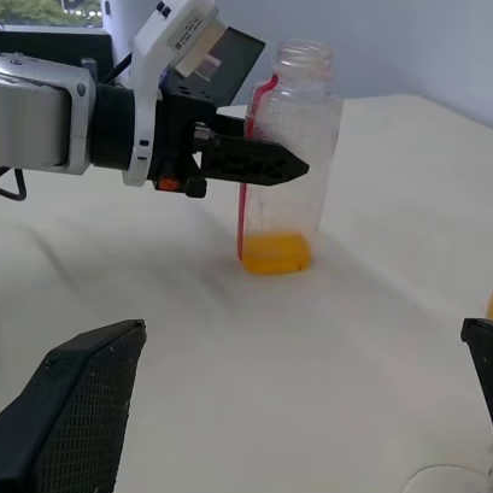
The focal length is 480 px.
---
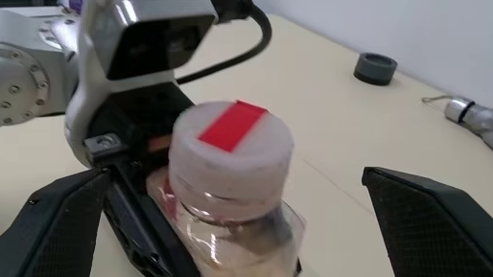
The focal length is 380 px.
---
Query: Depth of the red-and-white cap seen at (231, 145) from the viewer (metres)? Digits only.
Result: 0.116
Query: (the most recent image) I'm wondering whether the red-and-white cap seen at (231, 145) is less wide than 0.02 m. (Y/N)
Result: N
